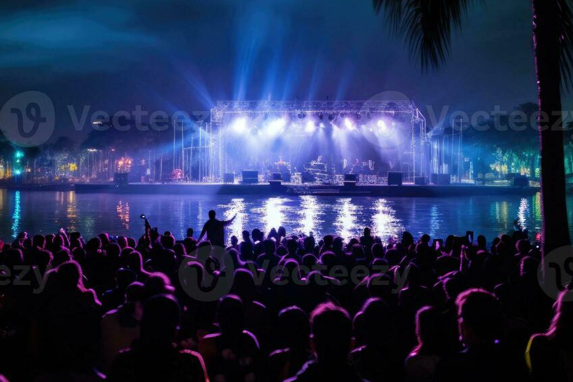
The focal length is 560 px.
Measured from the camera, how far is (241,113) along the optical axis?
2065 inches

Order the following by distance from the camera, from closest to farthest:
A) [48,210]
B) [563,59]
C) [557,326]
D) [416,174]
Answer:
1. [557,326]
2. [563,59]
3. [48,210]
4. [416,174]

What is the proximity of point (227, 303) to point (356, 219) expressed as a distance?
24.4 meters

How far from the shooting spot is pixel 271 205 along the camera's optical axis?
122 feet

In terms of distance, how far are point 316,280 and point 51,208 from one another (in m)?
34.5

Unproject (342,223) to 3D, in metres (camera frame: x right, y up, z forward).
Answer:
(2.56, -1.46, 26.49)

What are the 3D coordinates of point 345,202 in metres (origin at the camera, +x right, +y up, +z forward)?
(4.17, -0.76, 40.97)

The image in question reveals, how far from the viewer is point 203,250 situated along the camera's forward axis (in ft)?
28.2

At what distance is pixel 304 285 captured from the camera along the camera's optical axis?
6848mm

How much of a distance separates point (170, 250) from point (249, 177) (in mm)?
43977

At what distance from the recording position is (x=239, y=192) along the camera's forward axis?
4889cm

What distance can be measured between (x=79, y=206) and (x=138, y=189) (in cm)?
1580

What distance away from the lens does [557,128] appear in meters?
8.05

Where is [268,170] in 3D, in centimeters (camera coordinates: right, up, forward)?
(-238, 264, 7148)

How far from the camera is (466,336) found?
11.6 ft

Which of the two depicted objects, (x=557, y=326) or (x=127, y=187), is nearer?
(x=557, y=326)

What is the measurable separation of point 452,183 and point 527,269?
58.5 meters

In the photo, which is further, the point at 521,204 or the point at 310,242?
the point at 521,204

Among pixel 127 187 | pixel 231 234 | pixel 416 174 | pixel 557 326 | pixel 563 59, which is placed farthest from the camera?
pixel 416 174

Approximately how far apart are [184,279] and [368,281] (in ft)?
7.05

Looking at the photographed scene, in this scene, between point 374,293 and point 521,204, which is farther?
point 521,204

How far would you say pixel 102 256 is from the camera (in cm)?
832

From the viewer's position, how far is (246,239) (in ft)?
36.9
